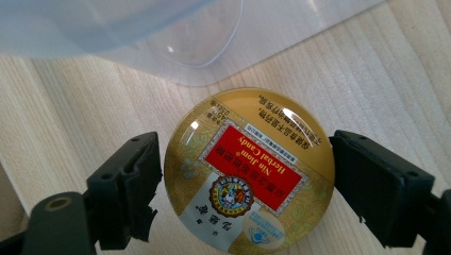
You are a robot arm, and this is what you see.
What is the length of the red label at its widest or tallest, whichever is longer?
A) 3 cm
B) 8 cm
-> A) 3 cm
